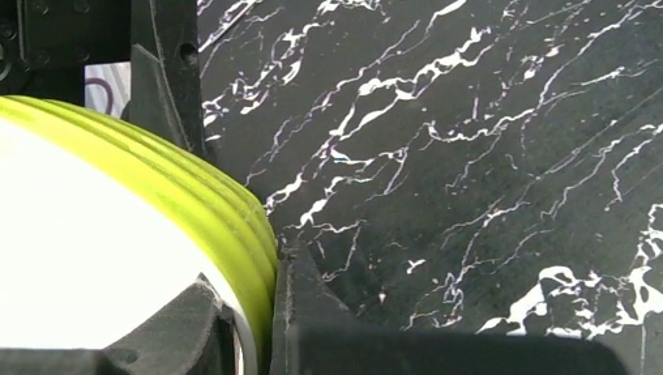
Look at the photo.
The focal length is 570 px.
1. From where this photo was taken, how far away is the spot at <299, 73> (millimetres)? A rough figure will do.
536 mm
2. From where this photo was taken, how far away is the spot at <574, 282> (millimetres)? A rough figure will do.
372 mm
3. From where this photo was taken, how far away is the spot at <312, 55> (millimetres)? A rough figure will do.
534 mm
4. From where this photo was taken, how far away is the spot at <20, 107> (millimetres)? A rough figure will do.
127 mm
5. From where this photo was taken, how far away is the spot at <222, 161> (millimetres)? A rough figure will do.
556 mm
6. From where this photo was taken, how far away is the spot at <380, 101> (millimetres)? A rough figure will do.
483 mm
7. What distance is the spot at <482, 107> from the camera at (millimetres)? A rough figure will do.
435 mm
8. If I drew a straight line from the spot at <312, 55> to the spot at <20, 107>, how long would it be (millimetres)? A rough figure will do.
424 mm
